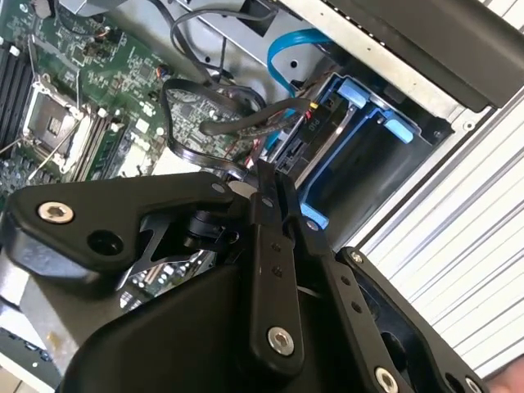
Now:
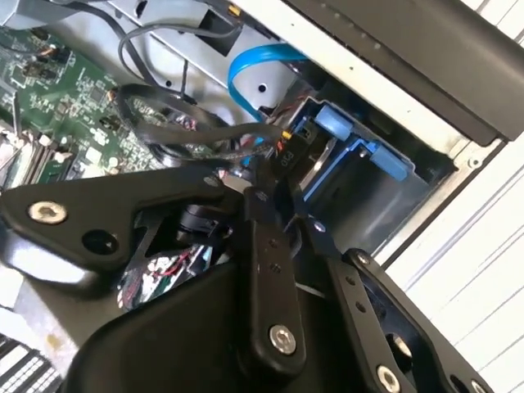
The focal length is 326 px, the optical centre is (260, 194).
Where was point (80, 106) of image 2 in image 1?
[131, 82]
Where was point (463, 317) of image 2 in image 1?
[473, 275]
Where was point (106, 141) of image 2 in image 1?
[153, 112]
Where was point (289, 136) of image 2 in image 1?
[316, 106]
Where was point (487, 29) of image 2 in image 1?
[487, 16]
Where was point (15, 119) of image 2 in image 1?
[78, 94]
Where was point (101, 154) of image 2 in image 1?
[148, 124]
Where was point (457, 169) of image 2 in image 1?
[454, 132]
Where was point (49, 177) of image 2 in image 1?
[106, 144]
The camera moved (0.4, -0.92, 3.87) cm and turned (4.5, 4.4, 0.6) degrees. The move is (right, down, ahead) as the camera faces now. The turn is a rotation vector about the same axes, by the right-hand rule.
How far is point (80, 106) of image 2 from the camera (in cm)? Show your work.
Same point in image 1: (131, 82)
Lens distortion: small
Corrected for the turn = (131, 82) rotated by (-4.5, -4.4, -0.6) degrees = (104, 108)
Parallax in x = 104 − 80 = 24 px
Pixels from centre = 104 − 260 = -156 px
Depth = (focal length × move right − pixels from centre × move ahead) ÷ parallax = (326 × 0.4 − (-156) × 3.87) ÷ 24 = (130.4 − (-603.72)) ÷ 24 = 734.12 ÷ 24 = 30.6 cm
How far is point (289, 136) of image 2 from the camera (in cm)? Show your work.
Same point in image 1: (316, 106)
Lens distortion: small
Corrected for the turn = (316, 106) rotated by (-4.5, -4.4, -0.6) degrees = (289, 133)
Parallax in y = 133 − 136 = -3 px, too small to triangulate
Estimated depth ≈ 15.3 cm
